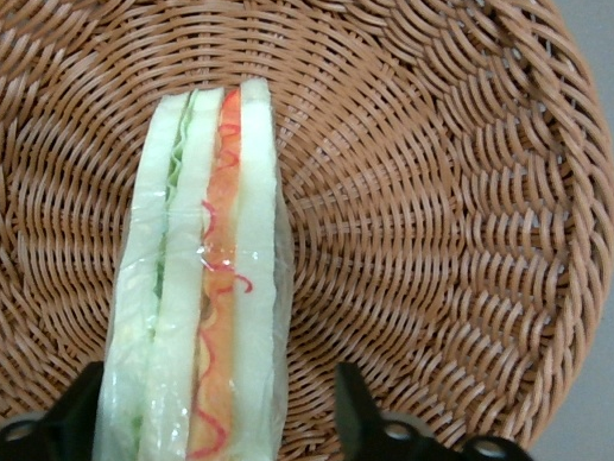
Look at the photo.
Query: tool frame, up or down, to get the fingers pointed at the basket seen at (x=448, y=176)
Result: Up
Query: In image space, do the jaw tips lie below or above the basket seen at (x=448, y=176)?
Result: Below
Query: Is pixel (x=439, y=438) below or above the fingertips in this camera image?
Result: Below
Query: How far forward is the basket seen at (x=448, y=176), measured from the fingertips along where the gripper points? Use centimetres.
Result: About 5.5 centimeters
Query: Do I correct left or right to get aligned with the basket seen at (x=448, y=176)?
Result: Right
